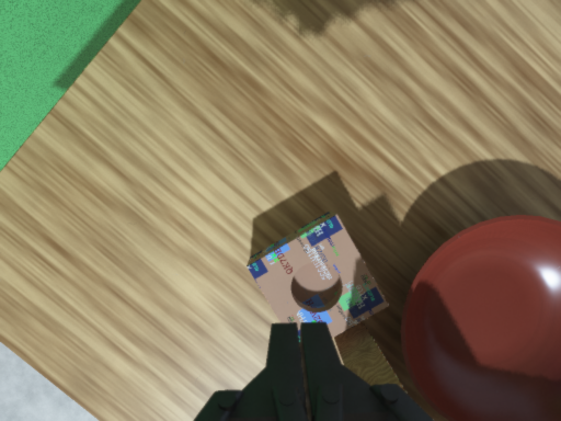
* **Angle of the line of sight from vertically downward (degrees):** 4
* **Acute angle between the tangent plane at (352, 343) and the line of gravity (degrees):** 0
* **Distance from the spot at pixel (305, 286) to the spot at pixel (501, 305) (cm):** 15.6
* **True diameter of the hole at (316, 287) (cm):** 3.6
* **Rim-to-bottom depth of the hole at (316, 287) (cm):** 1.2
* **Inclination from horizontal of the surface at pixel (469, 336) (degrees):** 0
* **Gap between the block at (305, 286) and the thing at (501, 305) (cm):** 0.9
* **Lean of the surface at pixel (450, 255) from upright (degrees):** 51
